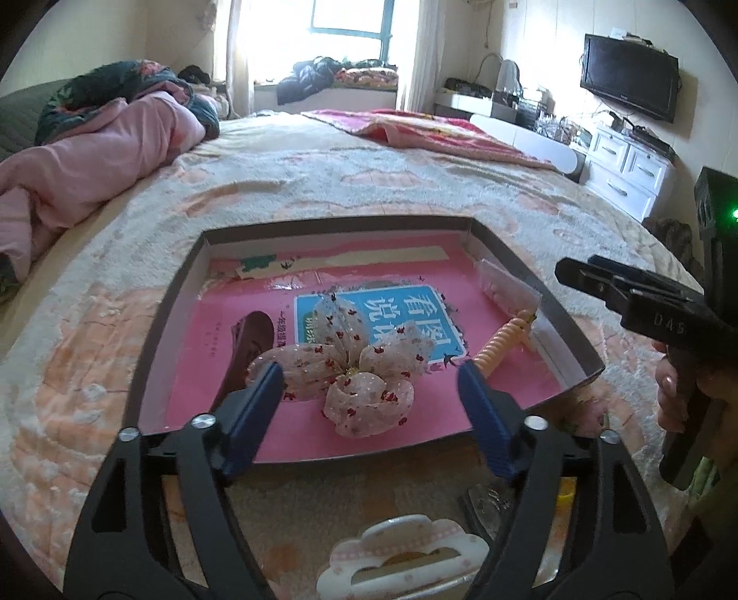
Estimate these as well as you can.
Distance of the point at [526, 147] relative to the point at [355, 310]? Report lengths in centimetres. A rough figure will do. -> Around 208 cm
How far into the scene is the shallow grey tray at [174, 323], counting from the camera? Report lengths in centimetres. A rough figure will do. -> Around 18 cm
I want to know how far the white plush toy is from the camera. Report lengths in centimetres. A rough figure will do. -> Not in the image
